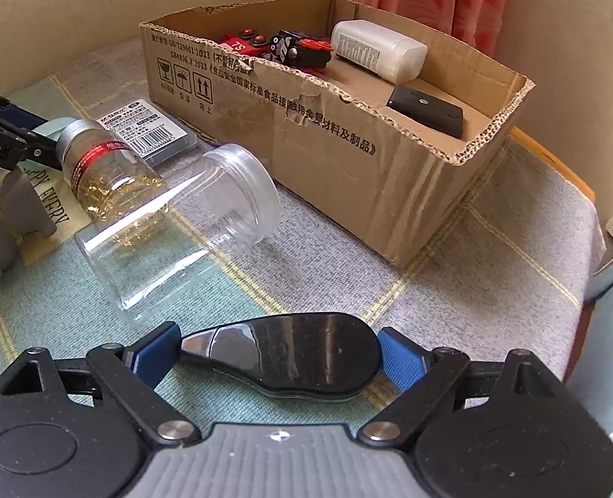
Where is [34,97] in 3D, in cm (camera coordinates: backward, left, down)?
(-26.9, 29.5, -16.9)

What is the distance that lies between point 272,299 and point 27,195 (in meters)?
0.150

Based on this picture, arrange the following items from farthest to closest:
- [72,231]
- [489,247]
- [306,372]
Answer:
[489,247] > [72,231] > [306,372]

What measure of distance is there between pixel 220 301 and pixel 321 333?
0.063 meters

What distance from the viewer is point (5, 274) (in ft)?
0.497

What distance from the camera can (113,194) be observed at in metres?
0.152

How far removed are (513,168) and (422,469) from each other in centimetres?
31.4

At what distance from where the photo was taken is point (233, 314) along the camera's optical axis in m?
0.164

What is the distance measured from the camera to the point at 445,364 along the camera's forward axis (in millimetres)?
84

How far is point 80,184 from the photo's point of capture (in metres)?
0.157

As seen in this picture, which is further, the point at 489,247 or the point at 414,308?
the point at 489,247

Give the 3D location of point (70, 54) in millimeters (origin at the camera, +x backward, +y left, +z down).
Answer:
(-315, 294, -251)

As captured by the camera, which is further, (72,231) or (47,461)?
(72,231)

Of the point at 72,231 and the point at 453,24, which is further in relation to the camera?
the point at 453,24

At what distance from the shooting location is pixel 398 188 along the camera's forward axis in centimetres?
15.1

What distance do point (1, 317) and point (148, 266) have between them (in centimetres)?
10.5

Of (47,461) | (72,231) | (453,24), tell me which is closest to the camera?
(47,461)

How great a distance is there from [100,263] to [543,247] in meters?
0.287

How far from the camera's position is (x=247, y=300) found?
17.0 cm

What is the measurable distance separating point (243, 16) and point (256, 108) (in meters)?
0.172

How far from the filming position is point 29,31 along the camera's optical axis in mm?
250

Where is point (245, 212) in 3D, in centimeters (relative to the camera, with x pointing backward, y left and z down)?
(-16.3, 2.9, -1.7)

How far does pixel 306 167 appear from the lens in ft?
0.609
